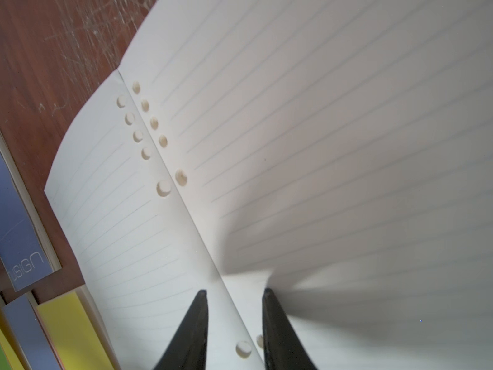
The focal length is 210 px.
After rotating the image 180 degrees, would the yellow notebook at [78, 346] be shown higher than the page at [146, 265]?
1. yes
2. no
1
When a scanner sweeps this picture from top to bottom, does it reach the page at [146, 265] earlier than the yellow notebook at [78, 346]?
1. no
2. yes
2
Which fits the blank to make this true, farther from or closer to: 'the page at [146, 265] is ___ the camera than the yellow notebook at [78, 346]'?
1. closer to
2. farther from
1
